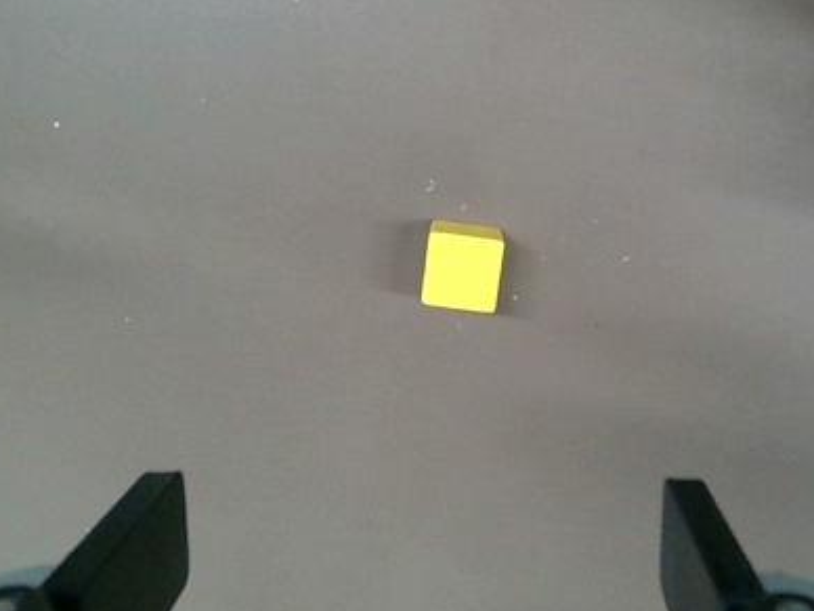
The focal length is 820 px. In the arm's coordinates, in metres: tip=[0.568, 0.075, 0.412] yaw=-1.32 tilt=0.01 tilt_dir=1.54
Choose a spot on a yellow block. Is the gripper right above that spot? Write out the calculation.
Yellow block: at (464, 257)
Where the gripper would land: (471, 223)
Gap right in the picture ≈ -0.004 m
Gap up in the picture ≈ -0.017 m
Picture right, in the arm's axes = (cos(yaw), sin(yaw)) = (cos(-1.32), sin(-1.32)) = (0.248, -0.969)
Picture up, in the arm's axes = (-sin(yaw), cos(yaw)) = (0.969, 0.248)
Move = gap right * picture right + gap up * picture up = -0.004 * (0.248, -0.969) + (-0.017) * (0.969, 0.248) = (-0.017, 0.000) m
Target = tip + move = (0.568, 0.075) + (-0.017, 0.000) = (0.551, 0.075) m
Length of the move = sqrt((-0.017)^2 + 0.000^2) = 0.017 m
Lined up (within 0.02 m)? 0.017 < 0.02, so yes
